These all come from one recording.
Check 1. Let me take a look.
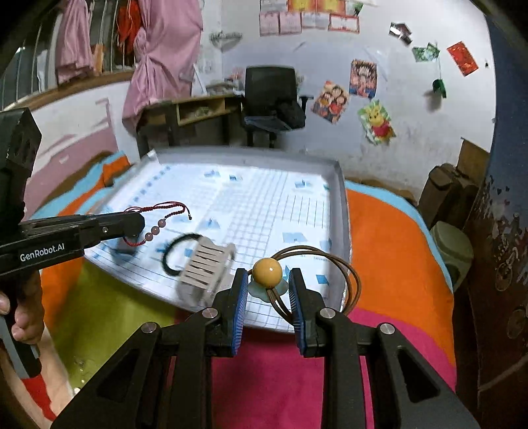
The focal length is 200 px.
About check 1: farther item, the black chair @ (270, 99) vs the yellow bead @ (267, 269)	The black chair
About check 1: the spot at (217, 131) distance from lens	6.3 feet
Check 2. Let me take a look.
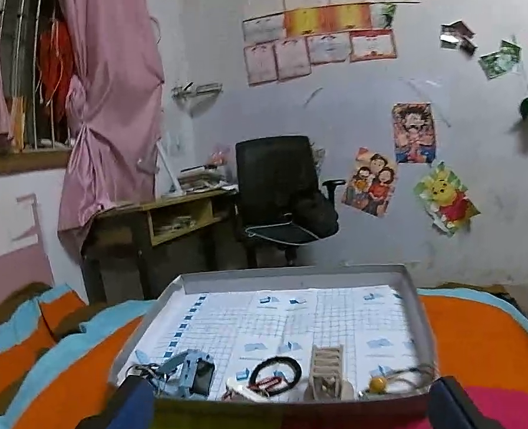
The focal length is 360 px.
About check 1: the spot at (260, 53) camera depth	4.7 feet
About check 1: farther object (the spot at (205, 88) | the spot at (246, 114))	The spot at (246, 114)
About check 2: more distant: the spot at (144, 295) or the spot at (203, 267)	The spot at (203, 267)
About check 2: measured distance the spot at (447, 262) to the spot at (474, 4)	5.5 feet
